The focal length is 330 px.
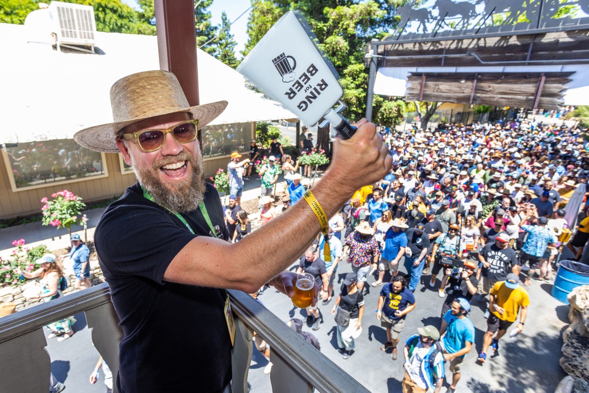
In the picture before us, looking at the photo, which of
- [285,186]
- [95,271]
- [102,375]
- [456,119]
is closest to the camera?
[102,375]

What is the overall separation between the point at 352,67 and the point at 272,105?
12.0ft

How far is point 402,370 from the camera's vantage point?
4996mm

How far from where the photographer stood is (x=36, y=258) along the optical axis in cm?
582

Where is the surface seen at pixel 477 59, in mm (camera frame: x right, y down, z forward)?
(1902, -1422, 3396)

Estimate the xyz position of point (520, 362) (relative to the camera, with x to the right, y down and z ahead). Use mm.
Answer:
(3588, 2634, 5176)

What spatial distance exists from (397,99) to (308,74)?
15.0 metres

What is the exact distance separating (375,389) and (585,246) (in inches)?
231

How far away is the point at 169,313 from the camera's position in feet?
4.31

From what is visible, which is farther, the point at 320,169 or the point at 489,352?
the point at 320,169

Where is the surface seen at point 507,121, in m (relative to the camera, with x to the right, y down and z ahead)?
(26.70, -9.42, 40.94)

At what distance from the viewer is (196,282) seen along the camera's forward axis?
1.01 meters

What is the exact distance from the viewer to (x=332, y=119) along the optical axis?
1193 millimetres

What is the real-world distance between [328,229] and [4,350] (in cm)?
168

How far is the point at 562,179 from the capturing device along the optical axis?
382 inches

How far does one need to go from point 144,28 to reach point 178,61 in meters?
27.6

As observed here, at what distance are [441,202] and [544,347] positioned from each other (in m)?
3.89

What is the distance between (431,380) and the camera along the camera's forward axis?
169 inches

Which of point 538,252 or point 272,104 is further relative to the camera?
point 272,104

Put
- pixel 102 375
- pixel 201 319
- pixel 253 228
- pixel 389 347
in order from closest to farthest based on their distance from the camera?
pixel 201 319 < pixel 102 375 < pixel 389 347 < pixel 253 228

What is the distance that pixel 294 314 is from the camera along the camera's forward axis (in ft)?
20.0

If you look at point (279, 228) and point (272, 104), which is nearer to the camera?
point (279, 228)

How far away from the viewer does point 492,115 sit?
1748 inches
